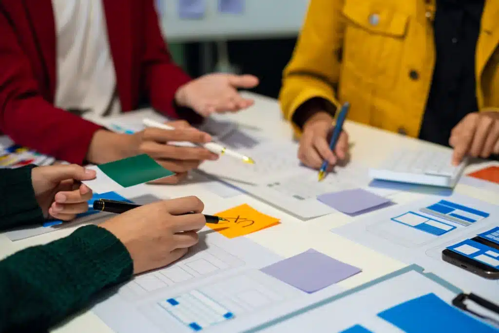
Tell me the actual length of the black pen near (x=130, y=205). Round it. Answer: I'd put the black pen near (x=130, y=205) at 6in.
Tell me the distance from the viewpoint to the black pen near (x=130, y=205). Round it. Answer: Depth: 33in.
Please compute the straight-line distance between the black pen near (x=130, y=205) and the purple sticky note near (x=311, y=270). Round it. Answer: They're about 8in apart.
